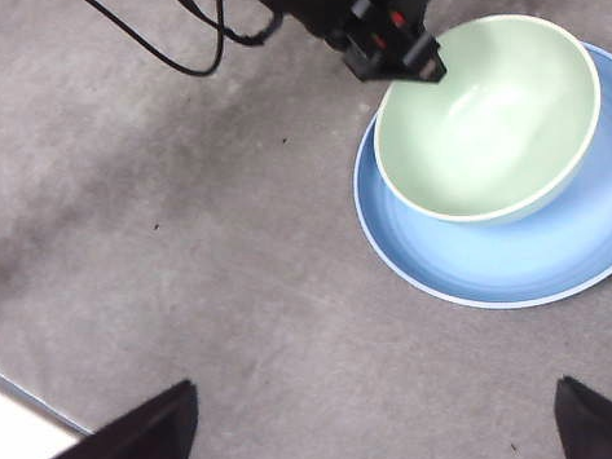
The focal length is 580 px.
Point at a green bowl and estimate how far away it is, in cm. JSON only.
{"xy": [485, 144], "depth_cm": 39.8}
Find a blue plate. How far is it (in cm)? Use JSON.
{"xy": [542, 259], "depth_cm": 36.4}
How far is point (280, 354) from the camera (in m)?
0.391
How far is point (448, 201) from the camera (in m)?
0.381
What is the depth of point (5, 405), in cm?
43.7
